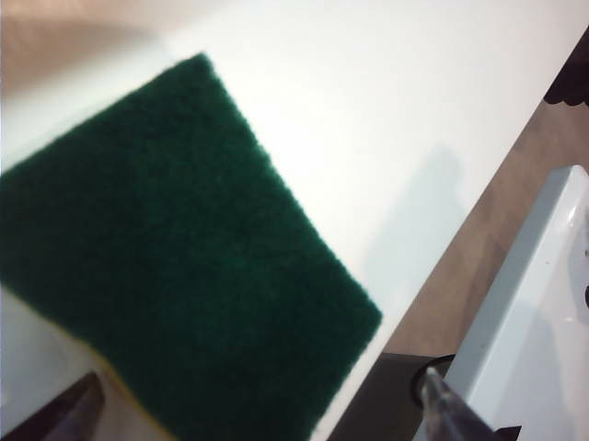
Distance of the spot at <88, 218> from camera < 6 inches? Yes
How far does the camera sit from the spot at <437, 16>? Approximately 234 millimetres.
